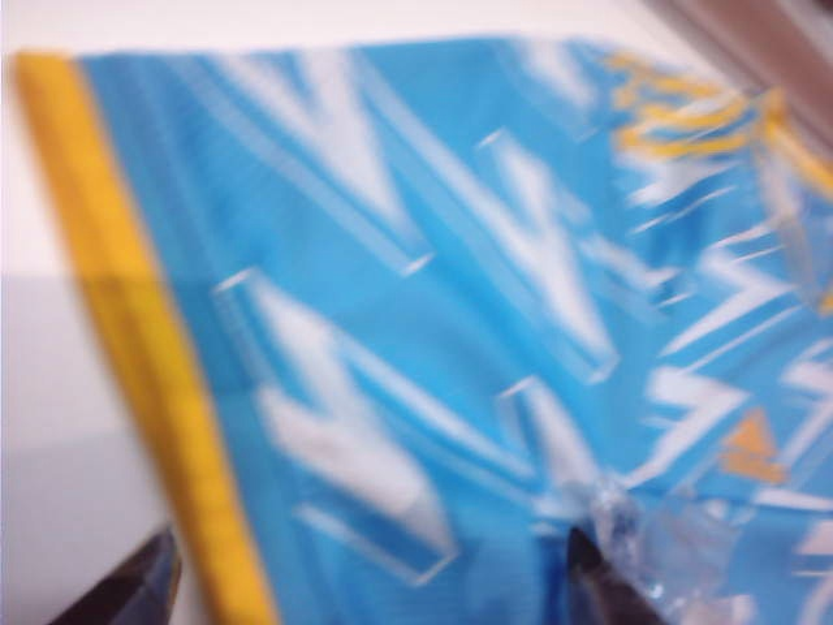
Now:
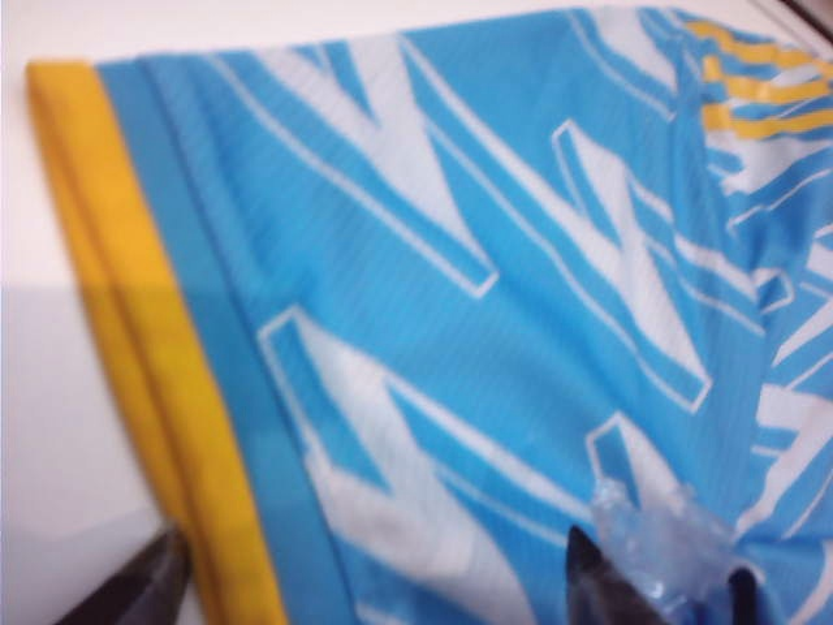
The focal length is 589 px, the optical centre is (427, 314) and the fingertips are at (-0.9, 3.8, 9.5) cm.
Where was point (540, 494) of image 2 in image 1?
[460, 434]
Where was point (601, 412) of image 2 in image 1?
[513, 376]
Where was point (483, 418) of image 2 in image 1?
[412, 370]
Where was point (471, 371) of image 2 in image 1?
[401, 332]
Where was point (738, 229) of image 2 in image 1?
[647, 234]
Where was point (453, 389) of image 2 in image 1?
[385, 346]
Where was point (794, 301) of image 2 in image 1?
[693, 298]
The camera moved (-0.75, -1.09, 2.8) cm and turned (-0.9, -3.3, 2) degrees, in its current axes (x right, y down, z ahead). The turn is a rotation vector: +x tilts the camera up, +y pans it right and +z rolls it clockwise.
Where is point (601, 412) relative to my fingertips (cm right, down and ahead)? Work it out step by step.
Match in image 1: (513, 376)
Lens distortion: small
Corrected for the turn = (513, 376) rotated by (0.9, 3.3, -2) degrees = (550, 364)
Disparity in x = 550 - 601 = -51 px
Pixels from centre = 550 - 427 = 123 px
Depth = (focal length · move right - pixels from centre · move ahead) / disparity = (589 · (-0.75) - 123 · 2.8) / (-51) = (-441.75 - 344.4) / (-51) = -786.15 / (-51) = 15.4 cm
Right of the camera = (x - centre x) · depth / focal length = (601 - 427) · 15.4 / 589 = 4.5 cm
Down from the camera = (y - centre y) · depth / focal length = (412 - 314) · 15.4 / 589 = 2.6 cm
Offset = (right, down, depth) - fingertips = (4.5, 2.6, 15.4) - (-0.9, 3.8, 9.5) = (5.4, -1.2, 5.9) cm
Between the fingers? no
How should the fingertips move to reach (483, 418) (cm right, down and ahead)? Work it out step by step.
Match in image 1: (412, 370)
Lens distortion: small
Corrected for the turn = (412, 370) rotated by (0.9, 3.3, -2) degrees = (448, 361)
Disparity in y = 361 - 418 = -57 px
Pixels from centre = 361 - 314 = 47 px
Depth = (focal length · move down - pixels from centre · move ahead) / disparity = (589 · (-1.09) - 47 · 2.8) / (-57) = (-642.01 - 131.6) / (-57) = -773.61 / (-57) = 13.6 cm
Right of the camera = (x - centre x) · depth / focal length = (483 - 427) · 13.6 / 589 = 1.3 cm
Down from the camera = (y - centre y) · depth / focal length = (418 - 314) · 13.6 / 589 = 2.4 cm
Offset = (right, down, depth) - fingertips = (1.3, 2.4, 13.6) - (-0.9, 3.8, 9.5) = (2.2, -1.4, 4.1) cm
Between the fingers? no
